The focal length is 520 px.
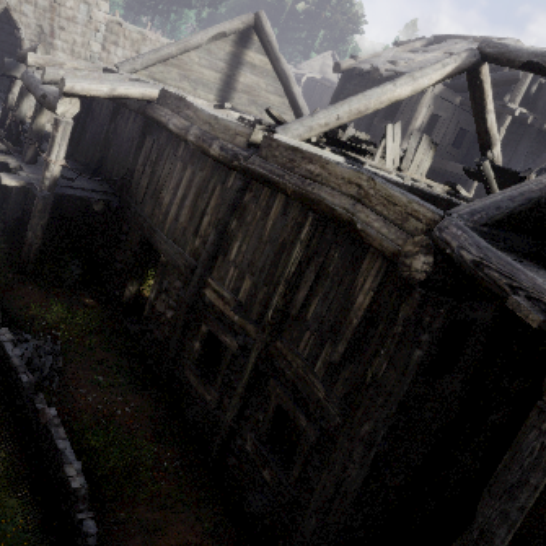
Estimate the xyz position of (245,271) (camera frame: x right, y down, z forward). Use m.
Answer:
(-0.57, 0.00, 9.86)

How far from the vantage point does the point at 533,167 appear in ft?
83.5

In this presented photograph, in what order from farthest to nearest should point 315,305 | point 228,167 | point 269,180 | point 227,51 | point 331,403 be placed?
point 227,51, point 228,167, point 269,180, point 315,305, point 331,403

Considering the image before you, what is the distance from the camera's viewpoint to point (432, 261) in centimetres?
683

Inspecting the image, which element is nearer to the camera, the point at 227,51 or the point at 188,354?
the point at 188,354

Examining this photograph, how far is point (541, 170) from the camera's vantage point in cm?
1316

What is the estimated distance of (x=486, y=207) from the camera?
734cm

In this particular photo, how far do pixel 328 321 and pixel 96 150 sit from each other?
445 inches

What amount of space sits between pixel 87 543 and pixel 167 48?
1570 cm

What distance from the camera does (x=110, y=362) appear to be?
451 inches

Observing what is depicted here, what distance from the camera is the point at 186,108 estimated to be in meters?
12.4

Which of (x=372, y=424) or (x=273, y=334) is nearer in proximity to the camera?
(x=372, y=424)

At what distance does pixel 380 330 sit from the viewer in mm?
7419

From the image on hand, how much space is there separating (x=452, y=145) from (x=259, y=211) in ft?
69.5

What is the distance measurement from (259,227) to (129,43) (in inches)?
774

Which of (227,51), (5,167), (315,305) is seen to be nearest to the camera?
(315,305)

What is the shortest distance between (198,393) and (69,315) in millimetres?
3794

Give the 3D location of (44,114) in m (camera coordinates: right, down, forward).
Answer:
(-6.33, -4.30, 14.23)

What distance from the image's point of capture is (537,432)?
18.7ft

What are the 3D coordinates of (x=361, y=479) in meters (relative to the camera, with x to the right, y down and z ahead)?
(1.24, 3.00, 7.43)

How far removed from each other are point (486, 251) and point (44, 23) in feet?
71.4

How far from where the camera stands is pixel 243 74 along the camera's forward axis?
19.9m

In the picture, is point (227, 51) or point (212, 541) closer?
point (212, 541)
